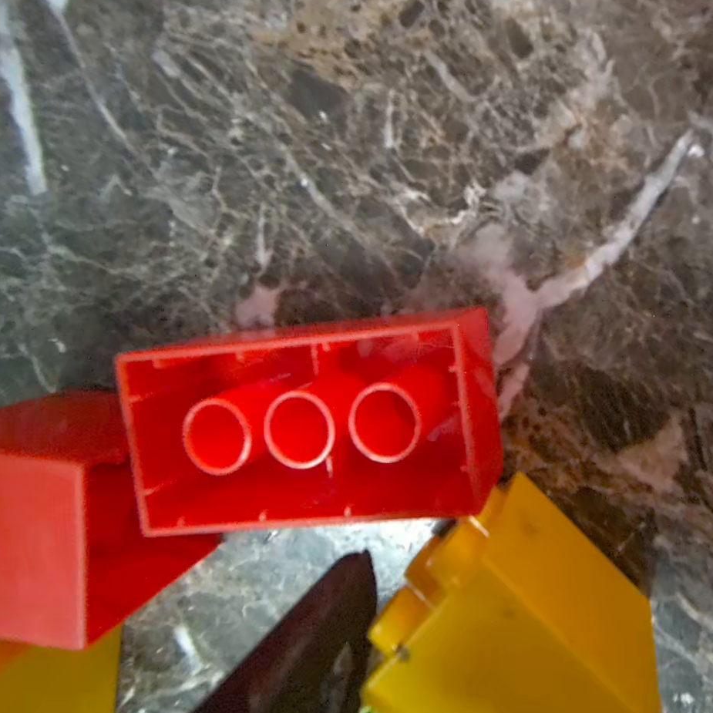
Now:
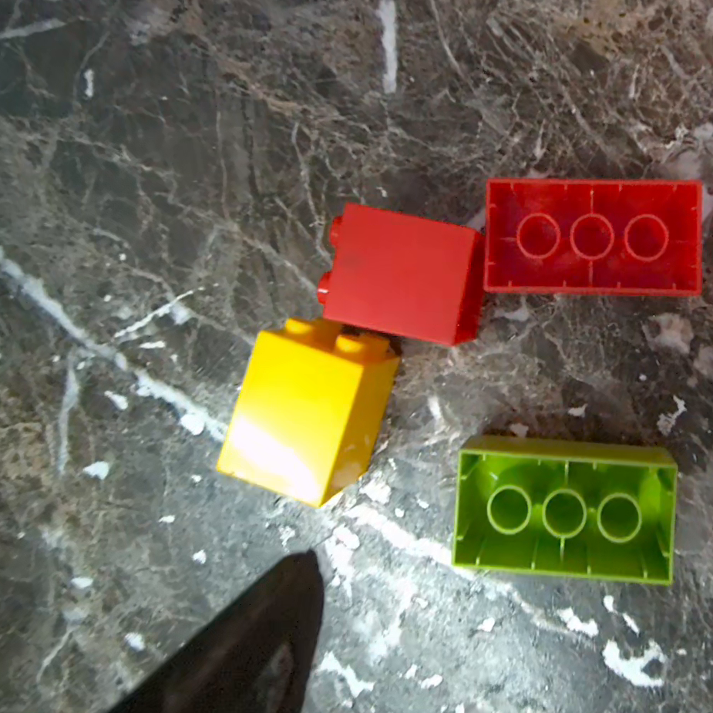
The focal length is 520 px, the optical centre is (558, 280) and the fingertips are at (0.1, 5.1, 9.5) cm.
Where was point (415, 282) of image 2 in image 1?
[9, 560]
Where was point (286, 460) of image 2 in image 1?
out of view
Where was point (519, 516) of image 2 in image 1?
out of view
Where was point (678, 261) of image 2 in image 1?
[438, 462]
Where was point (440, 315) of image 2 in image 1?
[54, 606]
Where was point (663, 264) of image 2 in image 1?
[415, 467]
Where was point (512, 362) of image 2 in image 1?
[276, 572]
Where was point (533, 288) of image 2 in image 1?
[218, 526]
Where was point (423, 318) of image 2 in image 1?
[29, 613]
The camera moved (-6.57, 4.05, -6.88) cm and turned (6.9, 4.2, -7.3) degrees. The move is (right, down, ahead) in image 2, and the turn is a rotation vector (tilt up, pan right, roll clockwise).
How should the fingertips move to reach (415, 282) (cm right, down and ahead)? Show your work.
Same point in image 1: (9, 560)
Lens distortion: small
With the camera's turn undone = (9, 560) rotated by (-6.9, -4.2, 7.3) degrees = (-167, 589)
Parallax in x = -167 − 415 = -582 px
Pixels from centre = -167 − 558 = -725 px
Depth = (focal length × move right − pixels from centre × move ahead) / parallax = (520 × (-6.57) − (-725) × (-6.88)) / (-582) = (-3416.4 − 4988) / (-582) = -8404.4 / (-582) = 14.4 cm
Right of the camera = (x − centre x) × depth / focal length = (415 − 558) × 14.4 / 520 = -4.0 cm
Down from the camera = (y − centre y) × depth / focal length = (282 − 280) × 14.4 / 520 = 0.1 cm
Offset = (right, down, depth) − fingertips = (-4.0, 0.1, 14.4) − (0.1, 5.1, 9.5) = (-4.1, -5.0, 4.9) cm
Would the fingertips close on that exact spot? no
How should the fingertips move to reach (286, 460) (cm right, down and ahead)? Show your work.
Same point in image 1: out of view, so can't triangulate
Estimated depth ≈ 14.4 cm
Right of the camera ≈ -7.5 cm
Down from the camera ≈ 4.7 cm
Offset = (right, down, depth) − fingertips = (-7.5, 4.7, 14.4) − (0.1, 5.1, 9.5) = (-7.6, -0.4, 4.9) cm
Would the fingertips close on that exact spot? no
